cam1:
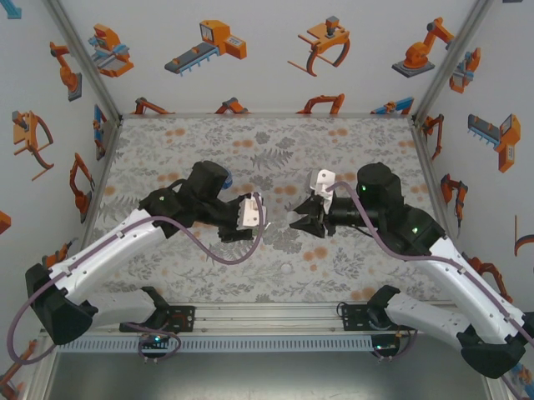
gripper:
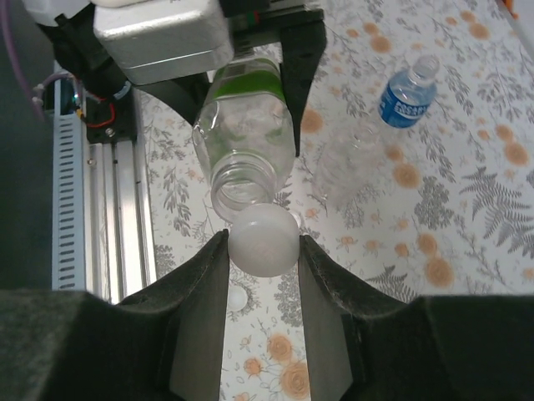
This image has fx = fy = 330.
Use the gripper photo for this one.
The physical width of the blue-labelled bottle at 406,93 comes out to 5.9cm.
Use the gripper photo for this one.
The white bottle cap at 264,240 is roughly 3.0cm across.
